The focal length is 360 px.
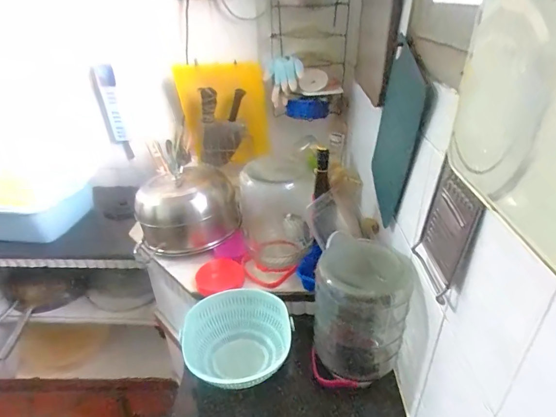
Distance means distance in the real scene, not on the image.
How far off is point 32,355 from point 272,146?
132.8 centimetres

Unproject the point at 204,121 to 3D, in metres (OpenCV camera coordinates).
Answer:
(-0.242, -0.284, 1.192)

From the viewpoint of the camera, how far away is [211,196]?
0.987 metres

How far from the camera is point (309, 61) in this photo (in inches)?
46.12

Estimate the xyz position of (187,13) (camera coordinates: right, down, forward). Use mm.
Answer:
(-336, -724, 1348)

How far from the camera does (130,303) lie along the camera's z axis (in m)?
1.384

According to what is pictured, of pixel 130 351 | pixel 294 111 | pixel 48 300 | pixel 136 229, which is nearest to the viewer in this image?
pixel 136 229

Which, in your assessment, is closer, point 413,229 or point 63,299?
point 413,229

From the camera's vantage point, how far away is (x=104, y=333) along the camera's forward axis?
1545 millimetres

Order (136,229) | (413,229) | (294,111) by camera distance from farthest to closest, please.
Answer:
(294,111) → (136,229) → (413,229)

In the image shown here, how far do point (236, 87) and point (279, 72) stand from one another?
15.1 cm

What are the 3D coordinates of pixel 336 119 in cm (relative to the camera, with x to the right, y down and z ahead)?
(20.8, -31.5, 128.1)

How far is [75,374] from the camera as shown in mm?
1532

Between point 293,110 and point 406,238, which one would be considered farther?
point 293,110

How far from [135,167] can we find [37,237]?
463 millimetres

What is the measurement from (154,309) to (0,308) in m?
0.573

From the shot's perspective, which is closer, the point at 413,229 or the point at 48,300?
the point at 413,229

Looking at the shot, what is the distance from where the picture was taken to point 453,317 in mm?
637

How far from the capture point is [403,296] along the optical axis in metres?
0.608

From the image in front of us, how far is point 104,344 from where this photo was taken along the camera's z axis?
1.538 meters

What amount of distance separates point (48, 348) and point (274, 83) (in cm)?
142.1

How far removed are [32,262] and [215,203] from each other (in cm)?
67.2

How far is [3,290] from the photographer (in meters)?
1.335
